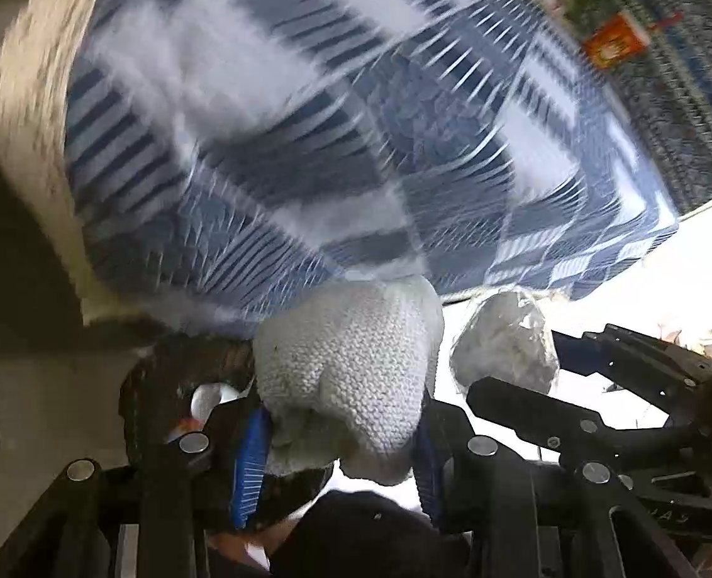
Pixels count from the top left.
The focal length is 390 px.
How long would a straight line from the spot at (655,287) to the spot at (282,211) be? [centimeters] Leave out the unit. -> 358.1
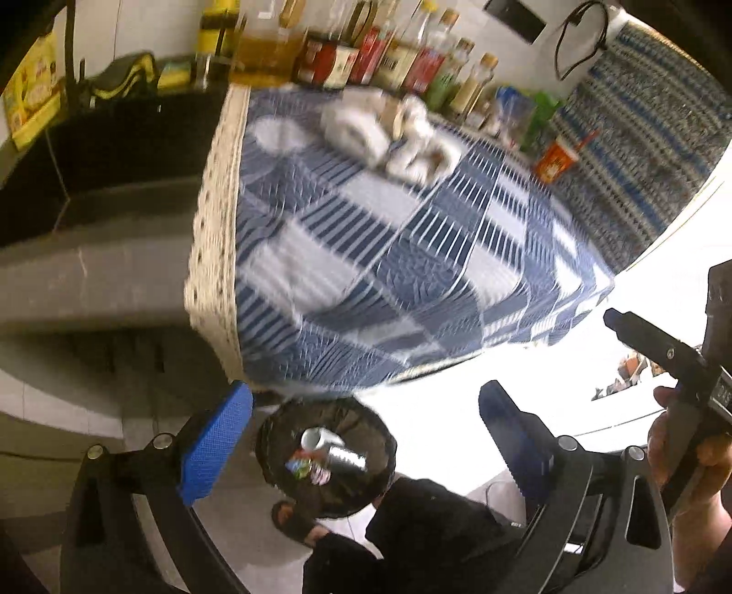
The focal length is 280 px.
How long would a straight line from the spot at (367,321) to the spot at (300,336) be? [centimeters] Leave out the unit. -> 6.6
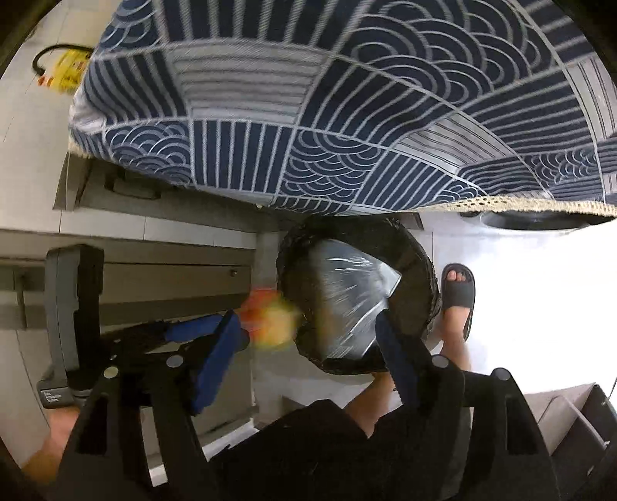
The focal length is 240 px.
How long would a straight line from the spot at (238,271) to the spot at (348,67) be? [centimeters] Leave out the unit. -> 101.6
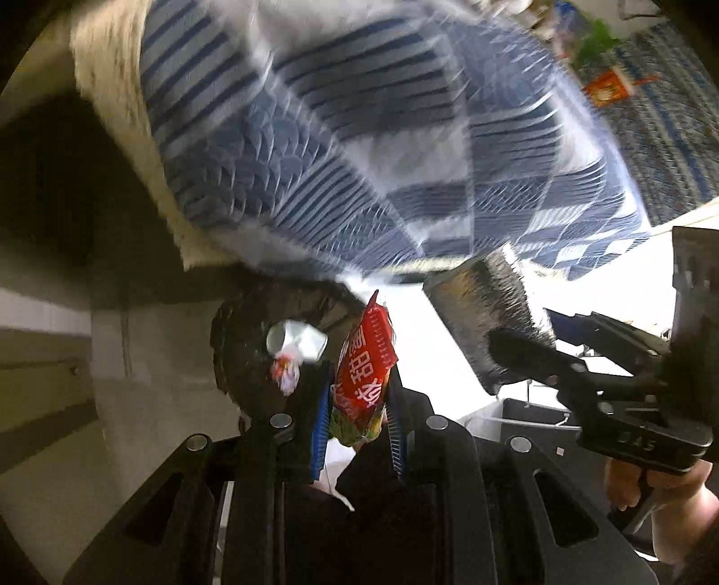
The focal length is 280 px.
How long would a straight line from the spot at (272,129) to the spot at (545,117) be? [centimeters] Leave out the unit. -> 15.4
